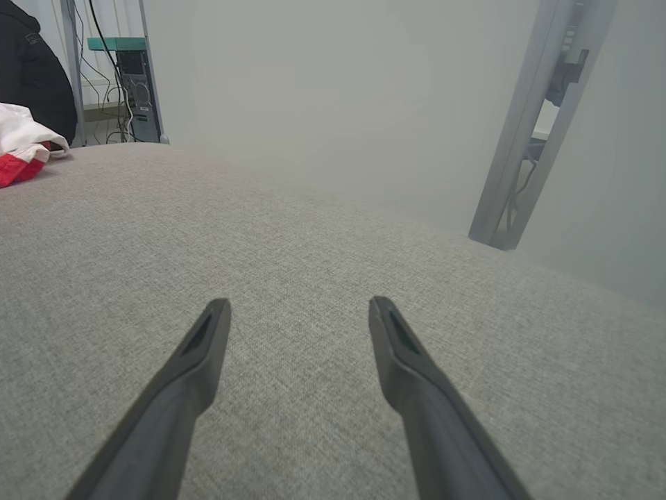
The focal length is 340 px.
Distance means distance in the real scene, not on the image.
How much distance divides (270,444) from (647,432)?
0.138 metres

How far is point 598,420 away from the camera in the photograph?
0.426 ft

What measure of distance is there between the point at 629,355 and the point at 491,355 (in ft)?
0.242

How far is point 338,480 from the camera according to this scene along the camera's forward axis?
0.098 meters

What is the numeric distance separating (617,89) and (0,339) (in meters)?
0.591

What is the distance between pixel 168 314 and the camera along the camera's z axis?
0.503 feet

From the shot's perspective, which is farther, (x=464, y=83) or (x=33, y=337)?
(x=464, y=83)

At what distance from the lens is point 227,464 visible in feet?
0.320

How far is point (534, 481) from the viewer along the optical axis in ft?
0.342

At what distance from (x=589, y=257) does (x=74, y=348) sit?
572 mm

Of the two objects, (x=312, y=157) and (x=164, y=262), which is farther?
(x=312, y=157)

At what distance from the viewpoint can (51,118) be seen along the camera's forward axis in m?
1.356

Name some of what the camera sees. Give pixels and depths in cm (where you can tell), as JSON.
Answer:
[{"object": "dark jacket", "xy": [4, 62]}, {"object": "slanted metal post", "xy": [530, 125], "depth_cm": 48.1}]

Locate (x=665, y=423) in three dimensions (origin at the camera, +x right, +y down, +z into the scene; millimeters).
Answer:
(128, 67, 133)

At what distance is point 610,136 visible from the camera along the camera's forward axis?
0.436 m

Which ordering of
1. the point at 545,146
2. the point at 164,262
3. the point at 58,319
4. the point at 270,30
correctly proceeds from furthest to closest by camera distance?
the point at 270,30 → the point at 545,146 → the point at 164,262 → the point at 58,319

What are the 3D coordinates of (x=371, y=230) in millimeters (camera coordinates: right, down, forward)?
(29, -14, 267)

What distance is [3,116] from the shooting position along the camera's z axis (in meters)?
0.322
